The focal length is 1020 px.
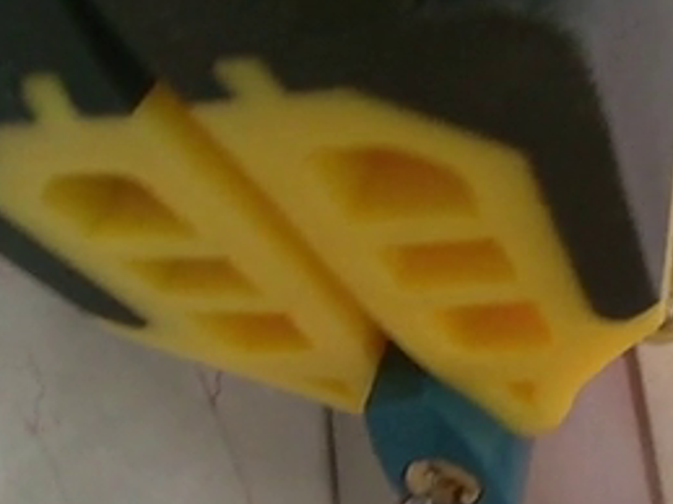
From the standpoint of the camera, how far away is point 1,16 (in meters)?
0.062

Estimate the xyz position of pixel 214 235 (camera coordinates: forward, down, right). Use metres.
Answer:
(0.077, -0.001, -0.009)

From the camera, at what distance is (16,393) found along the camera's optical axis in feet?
0.502

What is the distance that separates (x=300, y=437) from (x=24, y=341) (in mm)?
49

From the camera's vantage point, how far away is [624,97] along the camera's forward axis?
0.060m

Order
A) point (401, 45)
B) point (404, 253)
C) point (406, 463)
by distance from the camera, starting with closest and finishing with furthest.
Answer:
point (401, 45), point (404, 253), point (406, 463)

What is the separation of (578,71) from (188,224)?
3.4 cm

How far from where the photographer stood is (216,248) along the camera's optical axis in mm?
79

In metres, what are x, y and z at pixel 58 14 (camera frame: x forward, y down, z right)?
(0.060, -0.014, -0.016)

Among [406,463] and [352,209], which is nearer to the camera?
[352,209]

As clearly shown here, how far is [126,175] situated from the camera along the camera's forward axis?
0.237ft

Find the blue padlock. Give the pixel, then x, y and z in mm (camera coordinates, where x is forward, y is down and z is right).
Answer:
(437, 450), at (101, 20, 10)

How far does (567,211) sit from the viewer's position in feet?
0.210

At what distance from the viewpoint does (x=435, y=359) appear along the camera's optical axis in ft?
0.297

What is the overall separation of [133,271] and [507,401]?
0.121 feet

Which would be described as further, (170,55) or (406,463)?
(406,463)

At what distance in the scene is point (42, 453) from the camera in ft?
0.501

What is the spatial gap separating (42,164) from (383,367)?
3.9cm
